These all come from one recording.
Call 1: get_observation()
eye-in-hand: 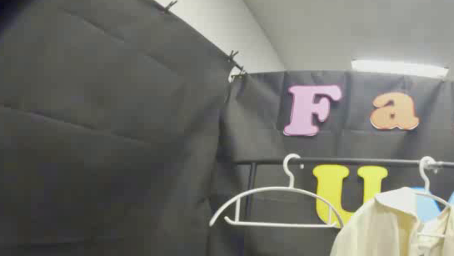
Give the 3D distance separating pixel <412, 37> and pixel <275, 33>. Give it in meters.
Around 1.54 metres.
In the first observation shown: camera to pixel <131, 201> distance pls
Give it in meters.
Around 0.97 metres.
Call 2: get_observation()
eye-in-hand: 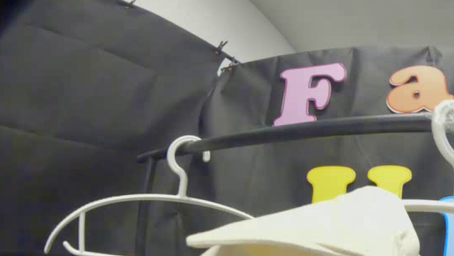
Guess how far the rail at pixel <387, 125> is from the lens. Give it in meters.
Around 0.21 metres.
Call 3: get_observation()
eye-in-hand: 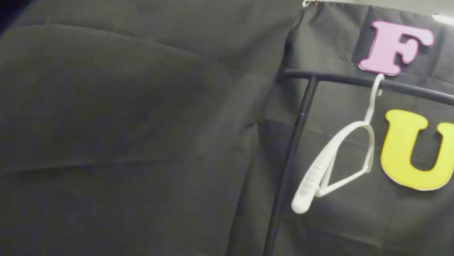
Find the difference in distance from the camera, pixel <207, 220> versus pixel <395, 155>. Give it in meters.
Around 0.23 metres.
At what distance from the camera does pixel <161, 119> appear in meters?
Around 0.86 metres.
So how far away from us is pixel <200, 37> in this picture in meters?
Around 0.92 metres.
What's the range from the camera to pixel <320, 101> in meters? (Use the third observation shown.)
Around 0.97 metres.
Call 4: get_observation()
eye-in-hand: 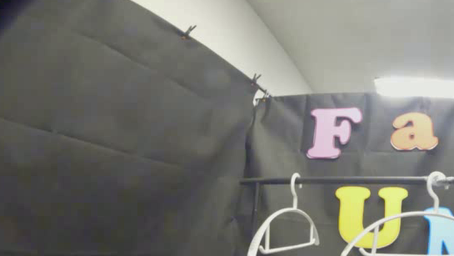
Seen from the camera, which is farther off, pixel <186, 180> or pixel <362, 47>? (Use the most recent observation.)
Pixel <362, 47>.
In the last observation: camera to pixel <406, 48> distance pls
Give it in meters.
Around 2.30 metres.
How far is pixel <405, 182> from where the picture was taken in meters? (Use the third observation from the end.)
Around 0.62 metres.
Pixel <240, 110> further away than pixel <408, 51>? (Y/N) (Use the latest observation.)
N.
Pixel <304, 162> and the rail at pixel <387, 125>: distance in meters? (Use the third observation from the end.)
Around 0.66 metres.
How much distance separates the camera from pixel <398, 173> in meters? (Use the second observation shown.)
Around 0.64 metres.
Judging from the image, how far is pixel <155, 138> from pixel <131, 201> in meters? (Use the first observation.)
Around 0.32 metres.
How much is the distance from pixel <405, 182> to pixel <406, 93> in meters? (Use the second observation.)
Around 0.38 metres.
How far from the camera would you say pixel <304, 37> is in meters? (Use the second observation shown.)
Around 2.79 metres.
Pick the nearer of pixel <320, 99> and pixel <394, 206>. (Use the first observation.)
Pixel <394, 206>.
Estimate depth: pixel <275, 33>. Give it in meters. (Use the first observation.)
Around 3.04 metres.
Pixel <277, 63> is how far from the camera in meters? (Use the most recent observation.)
Around 2.78 metres.
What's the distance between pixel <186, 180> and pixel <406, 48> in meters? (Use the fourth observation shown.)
Around 2.60 metres.
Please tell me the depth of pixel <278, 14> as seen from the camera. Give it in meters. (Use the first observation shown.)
Around 2.75 metres.
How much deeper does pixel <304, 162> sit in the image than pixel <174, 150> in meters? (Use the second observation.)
Around 0.44 metres.
